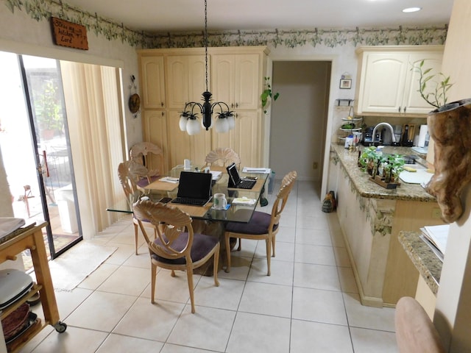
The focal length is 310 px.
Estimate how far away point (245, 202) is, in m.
2.604
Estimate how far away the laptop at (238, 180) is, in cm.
302.7
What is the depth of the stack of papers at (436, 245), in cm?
112.4
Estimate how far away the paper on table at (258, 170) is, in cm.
353.5
